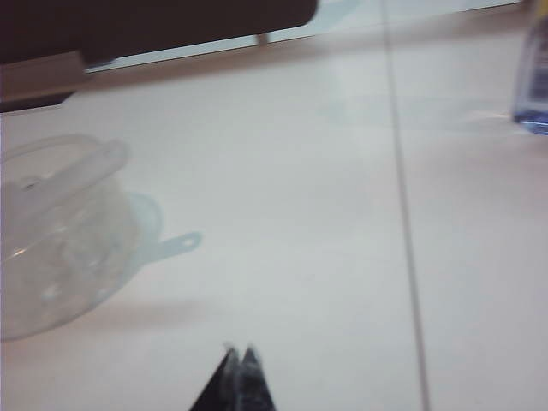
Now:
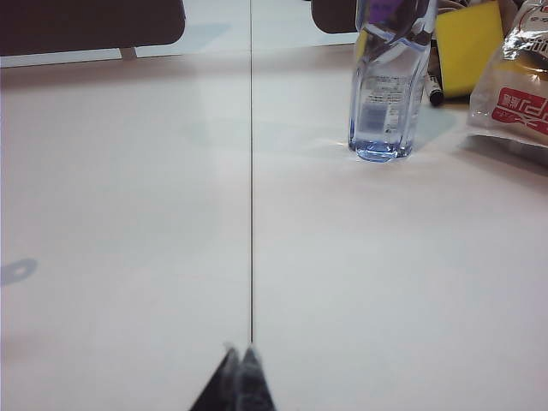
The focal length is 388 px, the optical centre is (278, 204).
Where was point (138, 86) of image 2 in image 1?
[274, 70]
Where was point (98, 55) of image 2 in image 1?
[235, 43]
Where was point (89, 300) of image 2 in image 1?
[250, 271]
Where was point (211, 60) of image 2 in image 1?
[344, 38]
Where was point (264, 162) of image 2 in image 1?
[411, 140]
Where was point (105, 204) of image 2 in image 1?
[255, 183]
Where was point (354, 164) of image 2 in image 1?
[518, 138]
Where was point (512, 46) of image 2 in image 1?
out of view
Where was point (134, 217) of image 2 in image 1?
[283, 196]
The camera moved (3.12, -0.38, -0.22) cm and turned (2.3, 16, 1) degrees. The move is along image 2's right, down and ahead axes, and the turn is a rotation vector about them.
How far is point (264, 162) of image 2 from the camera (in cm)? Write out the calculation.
Match in image 1: (411, 140)
Lens distortion: small
With the camera's turn undone = (411, 140) rotated by (-2.3, -16, -1) degrees = (296, 158)
Disparity in x = 296 - 264 = 32 px
Pixels from centre = 296 - 278 = 18 px
Depth = (focal length * move right - pixels from centre * move ahead) / disparity = (388 * 3.12 - 18 * (-0.22)) / 32 = (1210.56 - (-3.96)) / 32 = 1214.52 / 32 = 38.0 cm
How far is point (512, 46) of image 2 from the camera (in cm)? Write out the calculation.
Match in image 1: out of view, so can't triangulate
Estimated depth: about 33.9 cm
